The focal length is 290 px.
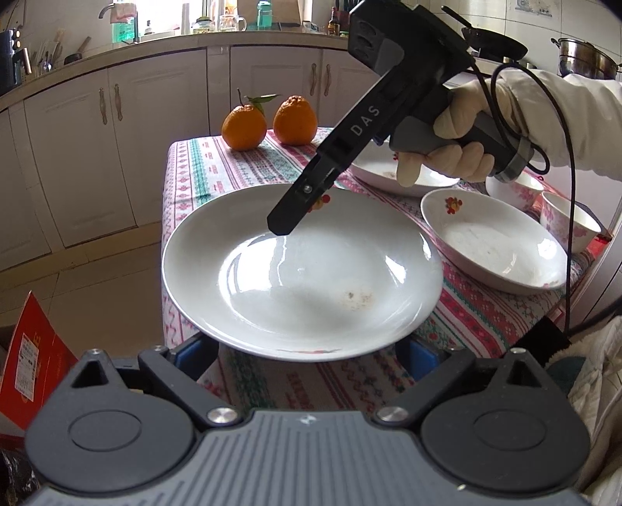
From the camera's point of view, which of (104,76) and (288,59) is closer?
(104,76)

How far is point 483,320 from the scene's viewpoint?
0.196 metres

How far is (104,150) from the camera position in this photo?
833 millimetres

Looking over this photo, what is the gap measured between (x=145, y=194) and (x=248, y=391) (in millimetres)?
1132

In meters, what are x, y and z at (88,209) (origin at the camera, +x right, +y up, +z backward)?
(-0.902, 0.211, -0.925)

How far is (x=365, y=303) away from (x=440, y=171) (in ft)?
0.380

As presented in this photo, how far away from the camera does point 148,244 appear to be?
1.153 m

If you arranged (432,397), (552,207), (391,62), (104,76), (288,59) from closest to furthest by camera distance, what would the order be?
(432,397)
(391,62)
(552,207)
(104,76)
(288,59)

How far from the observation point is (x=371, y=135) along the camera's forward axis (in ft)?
0.459

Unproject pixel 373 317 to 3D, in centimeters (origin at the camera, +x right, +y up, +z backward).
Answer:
(3.8, -3.3, -16.5)

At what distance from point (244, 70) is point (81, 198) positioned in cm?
82.0

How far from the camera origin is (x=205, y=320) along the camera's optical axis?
0.431 ft

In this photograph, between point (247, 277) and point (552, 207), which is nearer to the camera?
point (247, 277)

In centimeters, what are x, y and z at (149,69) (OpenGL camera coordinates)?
(-56.0, 67.8, -74.5)

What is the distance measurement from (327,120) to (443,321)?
1.200 meters

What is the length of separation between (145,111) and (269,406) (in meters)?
1.096

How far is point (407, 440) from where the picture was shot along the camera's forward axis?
51 mm

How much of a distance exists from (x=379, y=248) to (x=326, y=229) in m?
0.045

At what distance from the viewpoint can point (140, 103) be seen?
2.642ft

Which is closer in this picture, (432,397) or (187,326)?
(432,397)

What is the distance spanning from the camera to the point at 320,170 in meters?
0.153

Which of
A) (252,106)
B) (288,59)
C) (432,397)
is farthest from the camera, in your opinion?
(288,59)

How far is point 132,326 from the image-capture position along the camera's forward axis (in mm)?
850
